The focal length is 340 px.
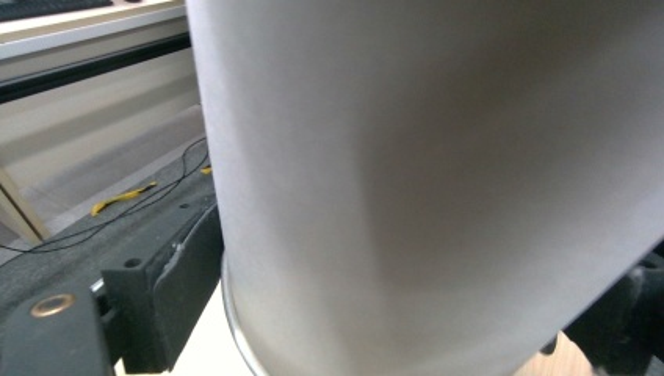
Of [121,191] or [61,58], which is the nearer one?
[61,58]

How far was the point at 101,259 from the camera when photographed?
4.128 feet

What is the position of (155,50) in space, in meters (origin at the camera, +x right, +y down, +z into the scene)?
(-0.521, -0.405, 0.996)

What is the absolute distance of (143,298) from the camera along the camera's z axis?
0.065 meters

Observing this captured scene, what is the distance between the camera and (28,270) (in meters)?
1.203

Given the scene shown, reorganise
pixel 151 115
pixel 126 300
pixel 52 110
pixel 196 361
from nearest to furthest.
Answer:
pixel 126 300 < pixel 196 361 < pixel 52 110 < pixel 151 115

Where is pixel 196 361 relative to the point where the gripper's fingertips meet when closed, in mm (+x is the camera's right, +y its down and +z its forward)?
(-179, 209, 309)

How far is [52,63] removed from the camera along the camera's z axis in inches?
42.53

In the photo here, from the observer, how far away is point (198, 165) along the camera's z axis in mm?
1755

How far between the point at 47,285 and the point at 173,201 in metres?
0.532

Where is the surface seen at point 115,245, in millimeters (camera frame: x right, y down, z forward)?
(-844, 221, 1311)

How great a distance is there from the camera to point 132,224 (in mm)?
1400

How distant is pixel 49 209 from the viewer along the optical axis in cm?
141.9

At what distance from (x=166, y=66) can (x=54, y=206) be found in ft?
2.515

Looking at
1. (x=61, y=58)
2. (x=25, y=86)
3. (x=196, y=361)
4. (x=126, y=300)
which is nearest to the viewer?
(x=126, y=300)

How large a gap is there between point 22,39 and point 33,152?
1.286 ft

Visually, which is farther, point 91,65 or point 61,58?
point 61,58

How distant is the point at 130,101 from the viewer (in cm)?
141.9

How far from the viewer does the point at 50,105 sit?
46.15 inches

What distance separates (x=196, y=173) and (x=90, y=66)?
2.864 ft

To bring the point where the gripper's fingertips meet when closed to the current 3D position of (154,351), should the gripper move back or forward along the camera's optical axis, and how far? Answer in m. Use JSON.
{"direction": "back", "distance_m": 0.044}

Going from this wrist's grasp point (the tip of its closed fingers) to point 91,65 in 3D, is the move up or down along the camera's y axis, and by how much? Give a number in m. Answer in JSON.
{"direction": "up", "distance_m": 0.325}

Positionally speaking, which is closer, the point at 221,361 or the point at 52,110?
the point at 221,361

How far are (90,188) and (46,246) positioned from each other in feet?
1.105

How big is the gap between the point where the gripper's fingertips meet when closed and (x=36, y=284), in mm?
1511

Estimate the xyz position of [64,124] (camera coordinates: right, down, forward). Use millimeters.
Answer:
(-981, -234, 1236)

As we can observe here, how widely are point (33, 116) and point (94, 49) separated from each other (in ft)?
1.003
